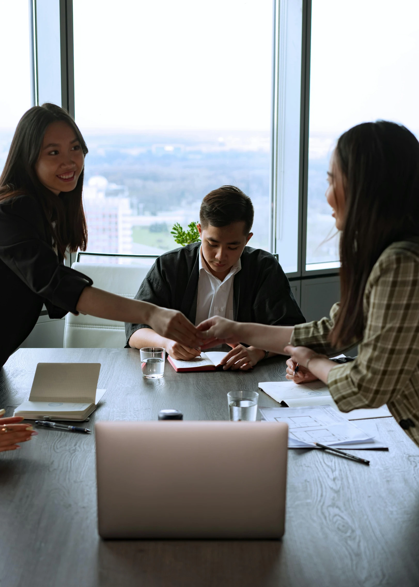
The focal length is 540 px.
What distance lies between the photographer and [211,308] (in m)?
2.45

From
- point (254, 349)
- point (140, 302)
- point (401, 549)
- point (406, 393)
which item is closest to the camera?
point (401, 549)

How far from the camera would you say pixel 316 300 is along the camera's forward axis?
14.5 ft

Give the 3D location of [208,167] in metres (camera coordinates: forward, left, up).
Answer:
(4.10, 0.01, 0.96)

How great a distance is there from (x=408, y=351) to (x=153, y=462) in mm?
495

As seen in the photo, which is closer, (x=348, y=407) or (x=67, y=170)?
(x=348, y=407)

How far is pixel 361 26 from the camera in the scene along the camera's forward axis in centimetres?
431

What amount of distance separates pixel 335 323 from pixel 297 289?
3.12 metres

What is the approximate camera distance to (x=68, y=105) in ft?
11.3

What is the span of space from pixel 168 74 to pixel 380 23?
191cm

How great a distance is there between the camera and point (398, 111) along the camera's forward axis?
4672mm

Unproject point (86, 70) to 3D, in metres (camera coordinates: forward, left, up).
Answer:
(3.51, 0.80, 1.45)

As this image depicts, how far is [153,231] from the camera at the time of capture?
13.1 feet

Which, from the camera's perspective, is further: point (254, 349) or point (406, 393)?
point (254, 349)

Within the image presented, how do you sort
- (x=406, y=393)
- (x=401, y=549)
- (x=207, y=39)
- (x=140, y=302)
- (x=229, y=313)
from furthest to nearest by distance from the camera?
(x=207, y=39)
(x=229, y=313)
(x=140, y=302)
(x=406, y=393)
(x=401, y=549)

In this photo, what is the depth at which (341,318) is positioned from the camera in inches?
46.2

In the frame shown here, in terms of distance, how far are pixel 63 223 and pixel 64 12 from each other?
198 centimetres

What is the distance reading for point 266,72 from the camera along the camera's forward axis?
13.4 ft

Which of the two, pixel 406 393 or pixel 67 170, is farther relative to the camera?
pixel 67 170

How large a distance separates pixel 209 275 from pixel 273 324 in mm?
381

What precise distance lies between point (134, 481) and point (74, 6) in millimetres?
3367

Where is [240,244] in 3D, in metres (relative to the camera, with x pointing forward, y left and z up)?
(2.30, -0.13, 0.21)

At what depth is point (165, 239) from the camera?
13.2 ft
